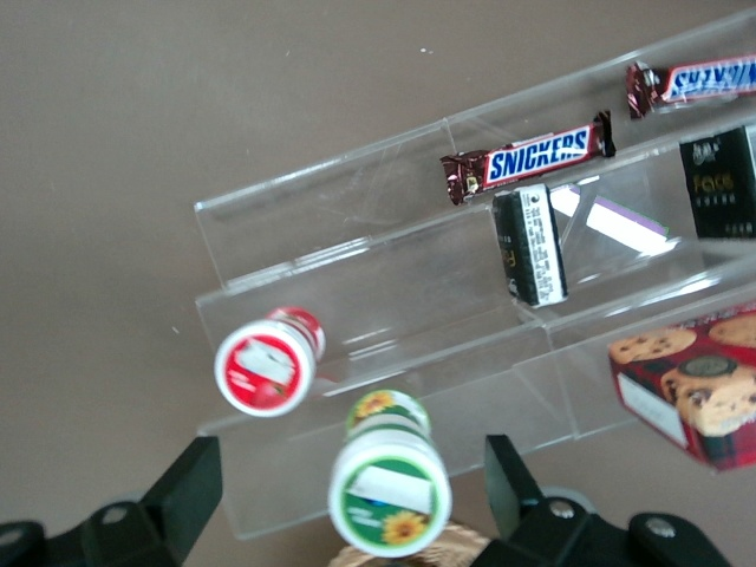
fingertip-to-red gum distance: 12.1 centimetres
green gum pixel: [390, 481]
